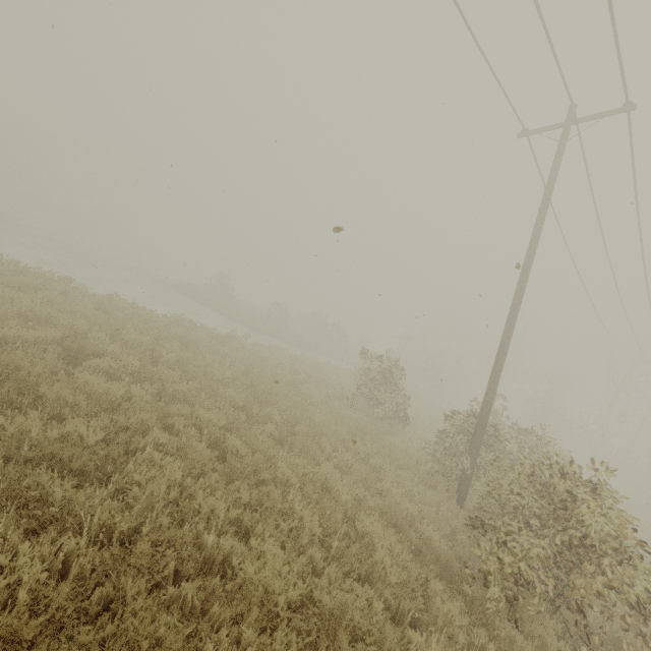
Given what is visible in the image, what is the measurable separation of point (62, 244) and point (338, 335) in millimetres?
23911

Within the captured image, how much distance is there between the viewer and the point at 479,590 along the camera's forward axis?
4.94 m

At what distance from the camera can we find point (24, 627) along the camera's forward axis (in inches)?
88.1

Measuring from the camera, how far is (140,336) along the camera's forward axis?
10.1 metres

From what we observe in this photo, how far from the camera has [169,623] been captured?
320cm

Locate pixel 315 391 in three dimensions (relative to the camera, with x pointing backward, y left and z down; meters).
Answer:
(-12.52, 0.37, 2.52)

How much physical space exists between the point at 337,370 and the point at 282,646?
17.7 metres

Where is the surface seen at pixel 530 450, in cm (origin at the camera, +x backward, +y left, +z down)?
(-1058, -666, 405)

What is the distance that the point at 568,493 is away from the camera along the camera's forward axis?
528 centimetres

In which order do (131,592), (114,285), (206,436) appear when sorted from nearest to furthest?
(131,592)
(206,436)
(114,285)

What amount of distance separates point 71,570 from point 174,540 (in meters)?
0.94

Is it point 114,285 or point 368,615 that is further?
point 114,285

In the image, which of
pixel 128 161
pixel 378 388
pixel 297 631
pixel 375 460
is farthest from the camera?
pixel 128 161

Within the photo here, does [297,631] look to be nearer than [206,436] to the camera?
Yes

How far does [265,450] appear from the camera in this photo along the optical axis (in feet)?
21.2

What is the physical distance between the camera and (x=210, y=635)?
3139 mm

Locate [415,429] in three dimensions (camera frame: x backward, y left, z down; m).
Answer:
(-14.73, -4.07, 4.72)

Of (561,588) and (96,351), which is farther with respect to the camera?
(96,351)

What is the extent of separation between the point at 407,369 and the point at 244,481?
1331 inches

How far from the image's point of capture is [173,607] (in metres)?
3.40

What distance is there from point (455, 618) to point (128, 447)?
529 cm

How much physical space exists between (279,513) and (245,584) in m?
1.32
